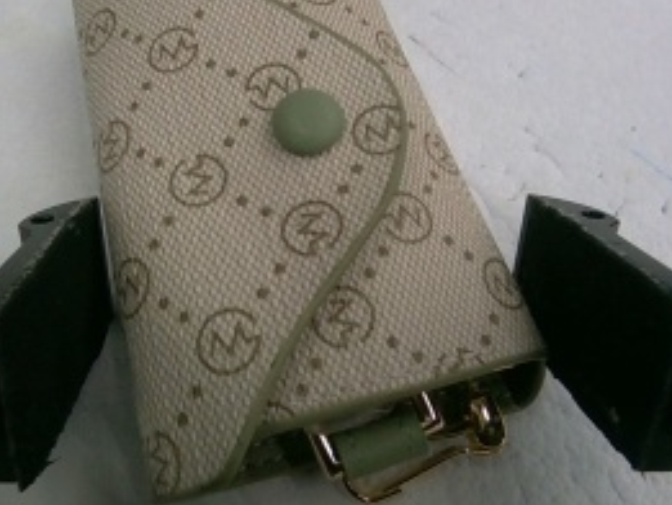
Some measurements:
point-to-point distance the snap @ column 310, row 124–the spot at column 644, row 130:
4 inches
lens-to-key pouch @ column 287, row 212 distance:
3 inches
range to the spot at column 644, row 130:
5 inches
lens-to-snap @ column 310, row 124 distance:
3 inches
